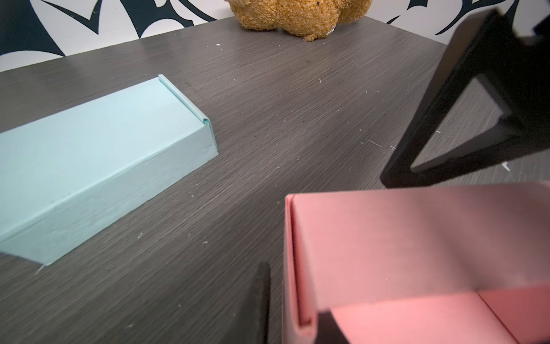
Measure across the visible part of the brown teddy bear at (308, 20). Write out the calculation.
Real size ≈ 25.2 cm
Opposite edges: (238, 20), (355, 20)
Size in the image = 355 - 238 = 117 px
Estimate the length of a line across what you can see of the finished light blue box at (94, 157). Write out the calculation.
Real size ≈ 10.9 cm
Opposite edges: (75, 106), (117, 219)
Size in the image = √((117 - 75)² + (219 - 106)²) = 121 px
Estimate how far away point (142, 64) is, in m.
0.311
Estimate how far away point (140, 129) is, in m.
0.169
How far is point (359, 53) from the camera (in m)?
0.373
